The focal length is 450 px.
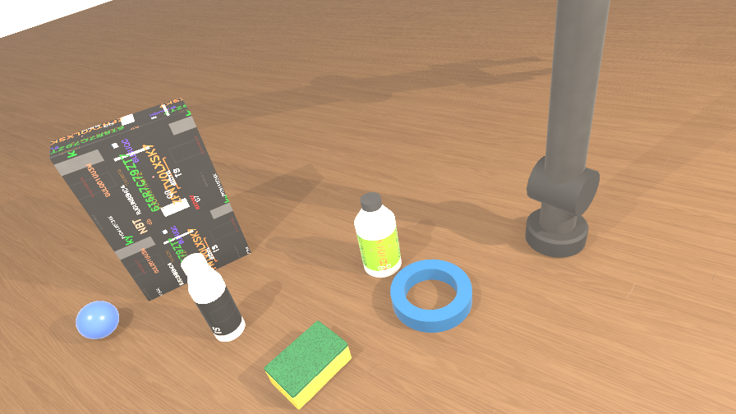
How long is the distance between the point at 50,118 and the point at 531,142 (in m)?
1.503

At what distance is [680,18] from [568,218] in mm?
1103

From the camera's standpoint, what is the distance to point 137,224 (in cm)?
66.2

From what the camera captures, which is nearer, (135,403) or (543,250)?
(135,403)

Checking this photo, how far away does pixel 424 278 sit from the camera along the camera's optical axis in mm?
676

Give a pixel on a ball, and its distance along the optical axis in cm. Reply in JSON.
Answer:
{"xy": [97, 319], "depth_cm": 65.6}

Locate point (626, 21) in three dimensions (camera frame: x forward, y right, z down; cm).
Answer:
(137.6, 79.8, -57.2)

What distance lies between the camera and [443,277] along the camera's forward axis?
0.665 meters

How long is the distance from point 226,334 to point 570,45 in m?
0.576

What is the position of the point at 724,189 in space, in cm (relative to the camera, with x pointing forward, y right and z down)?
(73.6, 59.0, -2.9)

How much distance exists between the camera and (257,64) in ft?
5.207

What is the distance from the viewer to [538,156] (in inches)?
34.98

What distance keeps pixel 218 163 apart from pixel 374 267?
0.561 m

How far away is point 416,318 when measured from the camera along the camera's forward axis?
0.598m

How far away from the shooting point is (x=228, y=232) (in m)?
0.747

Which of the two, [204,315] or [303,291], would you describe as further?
[303,291]

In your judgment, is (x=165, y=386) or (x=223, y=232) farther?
(x=223, y=232)

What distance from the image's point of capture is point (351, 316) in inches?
25.48

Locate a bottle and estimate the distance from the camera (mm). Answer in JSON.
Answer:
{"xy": [213, 298], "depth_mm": 593}
